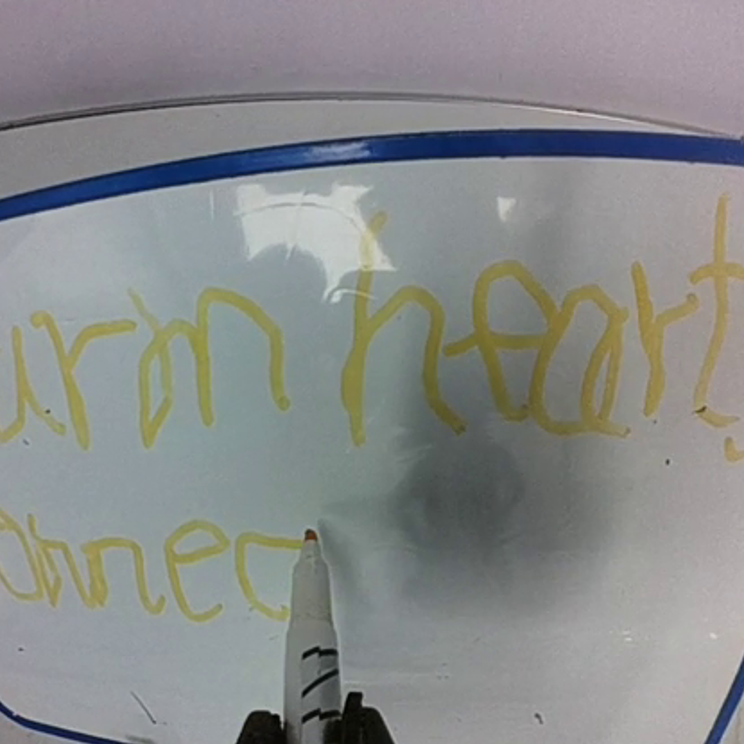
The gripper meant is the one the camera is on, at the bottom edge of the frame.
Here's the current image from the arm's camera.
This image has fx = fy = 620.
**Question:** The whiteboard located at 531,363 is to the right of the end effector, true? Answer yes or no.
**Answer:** yes

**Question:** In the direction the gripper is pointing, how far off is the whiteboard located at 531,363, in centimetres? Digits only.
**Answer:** 6.3

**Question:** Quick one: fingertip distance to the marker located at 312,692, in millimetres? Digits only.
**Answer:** 8

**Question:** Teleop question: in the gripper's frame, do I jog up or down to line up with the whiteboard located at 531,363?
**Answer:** up

